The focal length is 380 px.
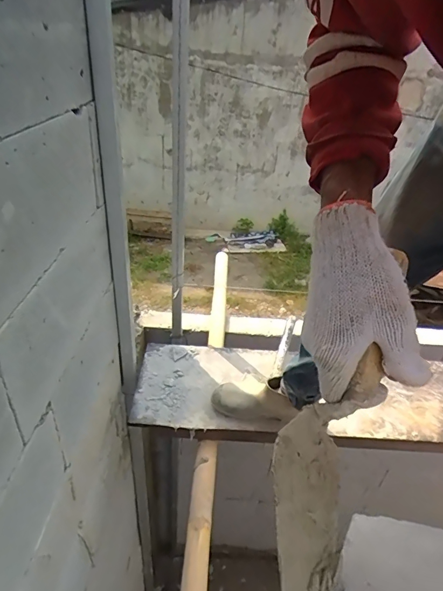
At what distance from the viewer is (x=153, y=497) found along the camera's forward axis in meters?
1.97

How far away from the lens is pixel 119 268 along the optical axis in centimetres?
91.1

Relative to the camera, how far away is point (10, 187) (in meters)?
0.46

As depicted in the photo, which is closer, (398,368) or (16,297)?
(398,368)

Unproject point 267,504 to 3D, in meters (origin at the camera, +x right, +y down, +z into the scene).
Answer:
(0.240, 1.101, 1.995)

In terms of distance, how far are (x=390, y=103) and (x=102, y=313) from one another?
0.70 metres

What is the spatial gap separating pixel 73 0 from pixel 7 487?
68.7 cm

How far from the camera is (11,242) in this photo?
46.7cm

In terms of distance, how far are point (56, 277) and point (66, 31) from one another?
35.3 cm

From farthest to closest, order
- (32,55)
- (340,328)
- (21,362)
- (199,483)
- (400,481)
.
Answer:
(400,481)
(199,483)
(21,362)
(32,55)
(340,328)

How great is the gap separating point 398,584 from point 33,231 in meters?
0.55

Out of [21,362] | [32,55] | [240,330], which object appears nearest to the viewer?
[32,55]

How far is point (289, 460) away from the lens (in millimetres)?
297

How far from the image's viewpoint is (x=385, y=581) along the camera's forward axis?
29.9cm

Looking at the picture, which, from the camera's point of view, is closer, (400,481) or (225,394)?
(225,394)

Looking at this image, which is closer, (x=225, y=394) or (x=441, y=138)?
(x=441, y=138)

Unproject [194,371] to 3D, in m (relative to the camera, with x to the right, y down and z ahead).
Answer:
(-0.080, 0.223, 1.117)

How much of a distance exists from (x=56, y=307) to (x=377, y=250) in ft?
1.72

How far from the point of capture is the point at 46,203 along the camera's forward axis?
0.57m

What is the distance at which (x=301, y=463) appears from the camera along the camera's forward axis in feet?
1.00

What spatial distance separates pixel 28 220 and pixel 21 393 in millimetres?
243

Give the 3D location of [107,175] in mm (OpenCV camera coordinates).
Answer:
(-232, -244, 776)

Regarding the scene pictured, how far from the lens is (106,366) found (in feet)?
3.07
